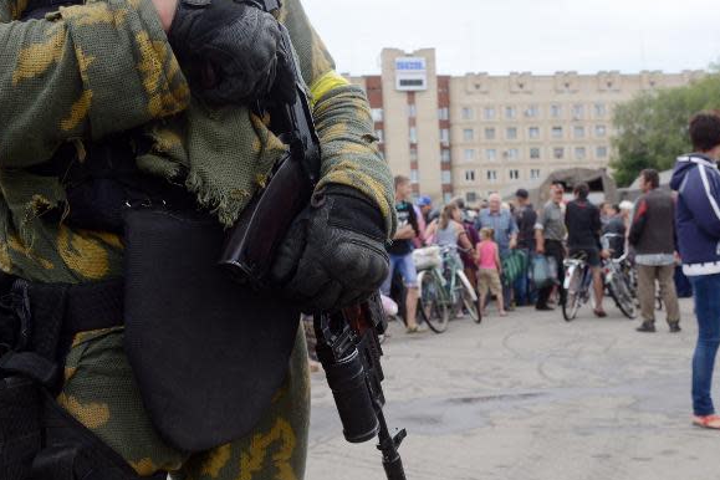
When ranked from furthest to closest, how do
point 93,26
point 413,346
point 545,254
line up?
1. point 545,254
2. point 413,346
3. point 93,26

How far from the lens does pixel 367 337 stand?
1.76 metres

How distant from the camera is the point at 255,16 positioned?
1.36 metres

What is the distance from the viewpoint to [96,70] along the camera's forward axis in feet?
4.09

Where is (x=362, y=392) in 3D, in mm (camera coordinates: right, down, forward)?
(5, 282, 1652)

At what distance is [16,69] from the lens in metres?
1.23

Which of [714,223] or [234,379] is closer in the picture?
[234,379]

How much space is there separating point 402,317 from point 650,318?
144 inches

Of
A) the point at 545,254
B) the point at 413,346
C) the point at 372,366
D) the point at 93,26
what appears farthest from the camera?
the point at 545,254

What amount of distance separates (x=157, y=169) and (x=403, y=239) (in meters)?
9.24

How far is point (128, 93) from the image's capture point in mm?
1270

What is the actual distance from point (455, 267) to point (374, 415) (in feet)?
34.4

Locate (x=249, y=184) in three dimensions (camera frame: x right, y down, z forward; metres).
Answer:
(-0.18, -0.09, 1.43)

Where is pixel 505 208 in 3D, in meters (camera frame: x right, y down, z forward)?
(2.45, -0.53, 14.94)

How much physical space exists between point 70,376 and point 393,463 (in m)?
0.72

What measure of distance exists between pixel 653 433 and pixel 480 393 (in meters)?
1.71

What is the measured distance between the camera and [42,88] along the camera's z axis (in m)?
1.23

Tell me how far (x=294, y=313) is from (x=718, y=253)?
4.37m

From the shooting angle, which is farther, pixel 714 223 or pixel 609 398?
pixel 609 398

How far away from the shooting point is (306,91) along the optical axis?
1.62 m

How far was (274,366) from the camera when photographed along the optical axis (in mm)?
1475

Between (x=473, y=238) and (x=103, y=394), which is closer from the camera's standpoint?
(x=103, y=394)

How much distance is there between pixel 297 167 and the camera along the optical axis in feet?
4.88
